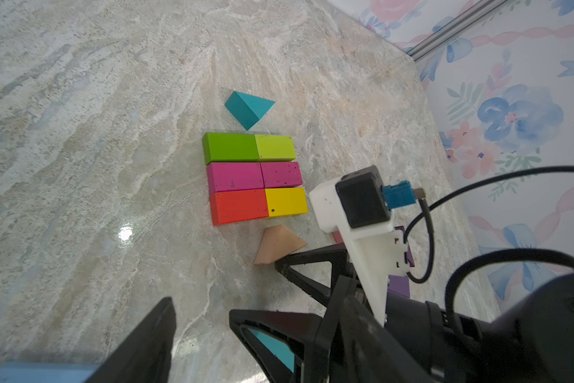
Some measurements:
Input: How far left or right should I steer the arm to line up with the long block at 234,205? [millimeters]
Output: Left by 25 mm.
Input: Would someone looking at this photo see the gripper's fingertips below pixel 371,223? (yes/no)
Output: Yes.
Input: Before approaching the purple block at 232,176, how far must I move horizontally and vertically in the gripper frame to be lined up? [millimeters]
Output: Left by 29 mm, then down by 38 mm.
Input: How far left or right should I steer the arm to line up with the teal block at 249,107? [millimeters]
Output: Left by 12 mm.
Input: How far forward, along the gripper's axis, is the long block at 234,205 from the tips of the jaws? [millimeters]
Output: 142 mm.
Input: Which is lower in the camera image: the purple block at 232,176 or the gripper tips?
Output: The gripper tips.
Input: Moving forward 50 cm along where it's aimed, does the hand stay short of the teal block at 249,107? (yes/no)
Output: No.
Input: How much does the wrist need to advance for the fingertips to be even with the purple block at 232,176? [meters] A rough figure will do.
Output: 0.16 m.
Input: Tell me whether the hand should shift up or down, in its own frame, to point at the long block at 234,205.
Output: Down.
